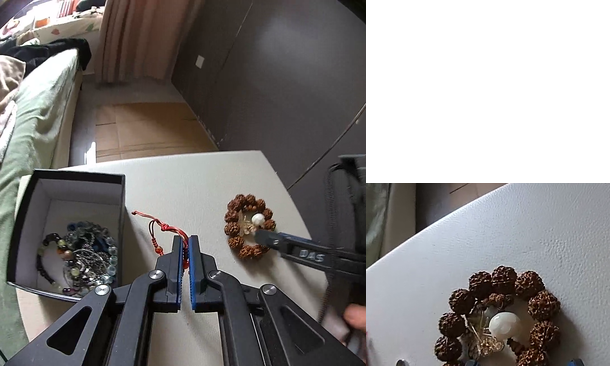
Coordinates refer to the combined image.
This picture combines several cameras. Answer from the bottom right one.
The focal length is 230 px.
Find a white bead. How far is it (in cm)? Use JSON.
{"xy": [504, 325], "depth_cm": 13.4}
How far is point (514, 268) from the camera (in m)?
0.165
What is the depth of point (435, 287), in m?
0.185
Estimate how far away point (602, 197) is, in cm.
15.7
